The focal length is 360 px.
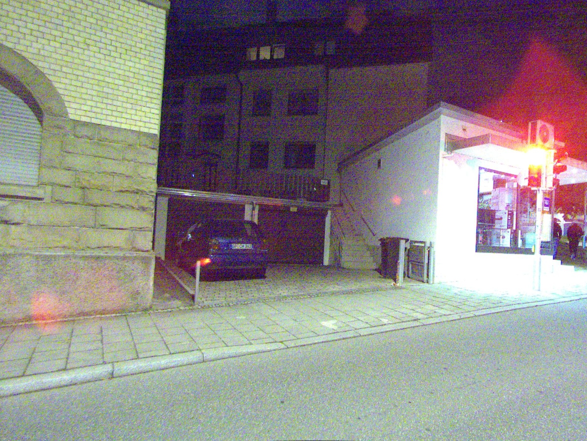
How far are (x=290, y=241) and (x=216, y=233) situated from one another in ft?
18.1

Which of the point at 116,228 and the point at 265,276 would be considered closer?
the point at 116,228

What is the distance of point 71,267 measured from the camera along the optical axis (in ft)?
17.3

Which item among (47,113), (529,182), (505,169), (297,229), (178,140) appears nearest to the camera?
(47,113)

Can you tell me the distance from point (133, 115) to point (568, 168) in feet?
37.3

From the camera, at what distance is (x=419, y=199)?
947cm

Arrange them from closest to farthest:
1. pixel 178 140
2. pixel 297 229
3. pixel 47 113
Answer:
pixel 47 113
pixel 297 229
pixel 178 140

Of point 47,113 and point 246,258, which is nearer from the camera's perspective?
point 47,113

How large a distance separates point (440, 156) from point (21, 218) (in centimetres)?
829

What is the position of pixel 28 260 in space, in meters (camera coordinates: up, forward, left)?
(-0.51, 5.06, 3.52)

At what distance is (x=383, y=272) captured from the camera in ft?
32.4

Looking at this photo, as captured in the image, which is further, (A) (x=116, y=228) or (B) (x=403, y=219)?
(B) (x=403, y=219)

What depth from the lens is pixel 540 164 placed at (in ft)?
27.3

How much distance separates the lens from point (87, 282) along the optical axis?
5393 millimetres

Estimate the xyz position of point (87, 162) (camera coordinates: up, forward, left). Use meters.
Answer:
(0.80, 5.42, 2.95)

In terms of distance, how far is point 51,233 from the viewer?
5.21m

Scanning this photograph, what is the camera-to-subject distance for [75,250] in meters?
5.31

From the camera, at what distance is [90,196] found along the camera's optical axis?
5.42 metres

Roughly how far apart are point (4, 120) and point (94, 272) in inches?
89.4

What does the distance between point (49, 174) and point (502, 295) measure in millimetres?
8207

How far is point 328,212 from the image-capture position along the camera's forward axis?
1388 cm

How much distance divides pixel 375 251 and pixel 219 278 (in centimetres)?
585

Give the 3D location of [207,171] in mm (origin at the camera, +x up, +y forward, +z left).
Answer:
(1575, 12473, 2880)
